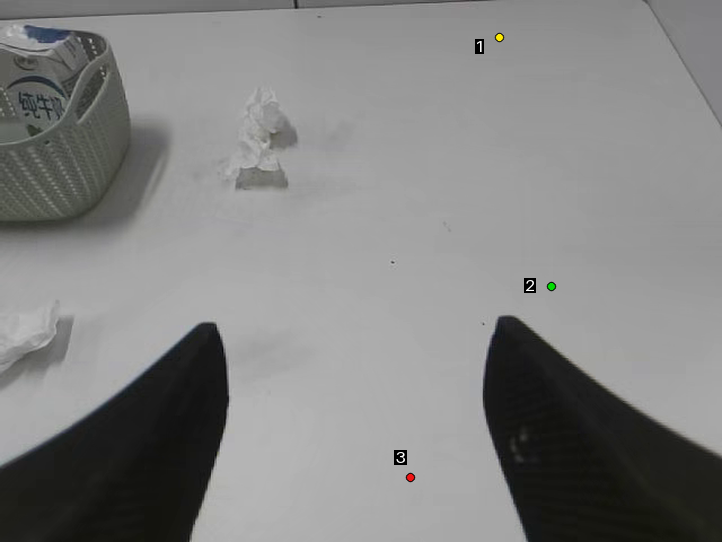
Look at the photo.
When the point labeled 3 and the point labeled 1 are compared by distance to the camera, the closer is the point labeled 3.
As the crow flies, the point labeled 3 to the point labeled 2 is 162 mm.
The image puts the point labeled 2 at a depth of 383 mm.
